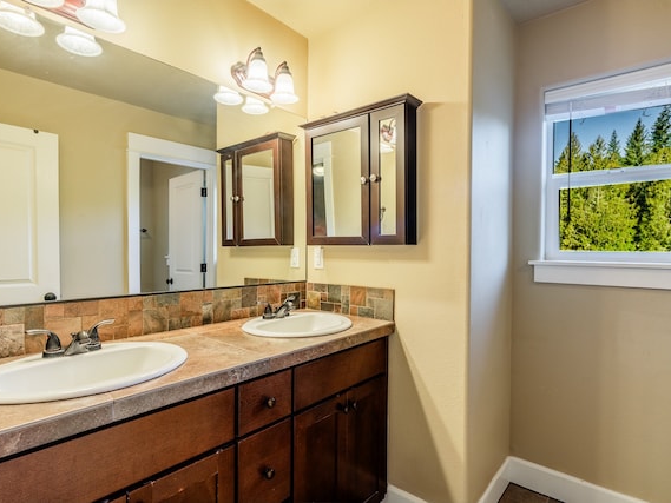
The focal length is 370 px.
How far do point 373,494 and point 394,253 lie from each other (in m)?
1.07

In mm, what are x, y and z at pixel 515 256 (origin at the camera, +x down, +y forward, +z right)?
(24, 1933, 924)

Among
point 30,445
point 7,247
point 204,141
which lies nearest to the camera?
point 30,445

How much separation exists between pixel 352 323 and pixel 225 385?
0.74 metres

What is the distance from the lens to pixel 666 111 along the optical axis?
1676 millimetres

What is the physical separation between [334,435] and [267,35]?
1886 millimetres

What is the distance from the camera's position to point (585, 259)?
183 cm

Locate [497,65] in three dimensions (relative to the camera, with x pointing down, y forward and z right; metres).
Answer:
(-0.85, 1.72, 0.74)

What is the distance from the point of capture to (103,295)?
1295 mm

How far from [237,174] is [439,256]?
3.46 feet

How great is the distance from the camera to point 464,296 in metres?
1.50

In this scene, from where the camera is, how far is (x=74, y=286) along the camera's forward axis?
4.07 feet

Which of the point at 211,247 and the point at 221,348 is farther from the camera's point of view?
the point at 211,247

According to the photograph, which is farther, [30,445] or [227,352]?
[227,352]

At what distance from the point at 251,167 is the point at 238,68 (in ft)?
1.53

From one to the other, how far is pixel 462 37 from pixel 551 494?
2.13 m

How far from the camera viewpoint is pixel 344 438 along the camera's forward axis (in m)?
1.45

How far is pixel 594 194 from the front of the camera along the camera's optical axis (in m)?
1.84

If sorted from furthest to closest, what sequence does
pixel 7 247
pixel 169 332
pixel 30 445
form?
pixel 169 332, pixel 7 247, pixel 30 445

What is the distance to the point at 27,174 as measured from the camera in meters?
1.15

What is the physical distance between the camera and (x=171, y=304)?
1.47 m

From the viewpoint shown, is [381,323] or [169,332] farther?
[381,323]

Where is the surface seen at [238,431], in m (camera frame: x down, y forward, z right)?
(0.52, 1.05, -0.28)
